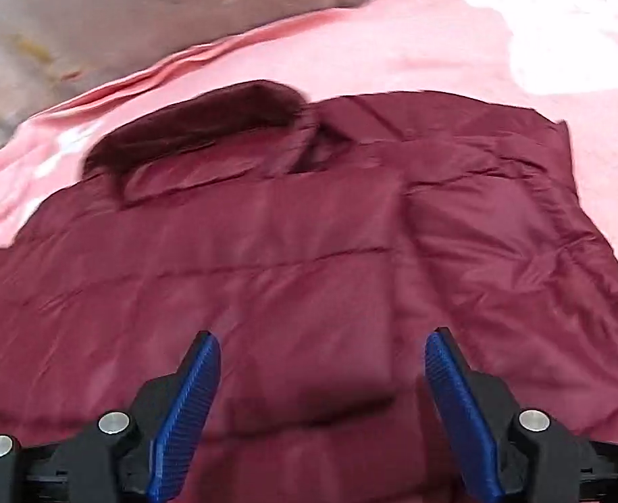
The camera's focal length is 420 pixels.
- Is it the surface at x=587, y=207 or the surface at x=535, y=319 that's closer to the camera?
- The surface at x=535, y=319.
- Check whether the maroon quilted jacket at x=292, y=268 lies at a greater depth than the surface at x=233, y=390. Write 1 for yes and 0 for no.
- 1
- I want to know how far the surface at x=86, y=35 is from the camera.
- ~427 mm.
